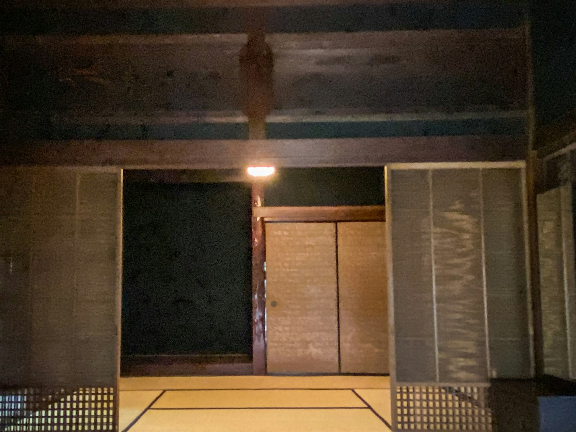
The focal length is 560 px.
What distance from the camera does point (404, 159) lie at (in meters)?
4.20

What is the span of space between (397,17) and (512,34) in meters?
0.86

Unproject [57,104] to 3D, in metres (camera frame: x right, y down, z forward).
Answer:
(-1.74, -0.82, 4.12)

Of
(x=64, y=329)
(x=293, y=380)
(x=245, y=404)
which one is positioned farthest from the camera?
(x=293, y=380)

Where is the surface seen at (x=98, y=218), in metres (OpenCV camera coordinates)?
(-1.43, 0.03, 4.08)

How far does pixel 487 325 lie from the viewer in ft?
13.4

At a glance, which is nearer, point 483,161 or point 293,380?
point 483,161

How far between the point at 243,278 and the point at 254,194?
1.15 metres

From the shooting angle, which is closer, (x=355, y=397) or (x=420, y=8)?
(x=420, y=8)

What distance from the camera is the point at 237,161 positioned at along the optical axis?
4.14 meters

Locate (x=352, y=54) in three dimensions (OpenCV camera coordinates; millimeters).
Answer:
(456, -1185, 4264)

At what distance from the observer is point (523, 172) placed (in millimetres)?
4253

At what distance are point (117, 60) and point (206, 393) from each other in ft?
11.6

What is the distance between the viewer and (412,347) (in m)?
4.08

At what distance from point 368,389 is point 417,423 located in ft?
7.16

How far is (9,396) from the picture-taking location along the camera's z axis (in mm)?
3831

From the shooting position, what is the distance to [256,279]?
24.3 ft

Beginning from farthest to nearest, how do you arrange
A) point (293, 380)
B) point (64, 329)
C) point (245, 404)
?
1. point (293, 380)
2. point (245, 404)
3. point (64, 329)

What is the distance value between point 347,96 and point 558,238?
1761 millimetres

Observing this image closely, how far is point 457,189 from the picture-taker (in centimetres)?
426

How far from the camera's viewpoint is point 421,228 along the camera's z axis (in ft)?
13.8

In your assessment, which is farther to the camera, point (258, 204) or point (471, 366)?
point (258, 204)

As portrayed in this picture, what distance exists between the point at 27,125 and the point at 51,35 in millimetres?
692
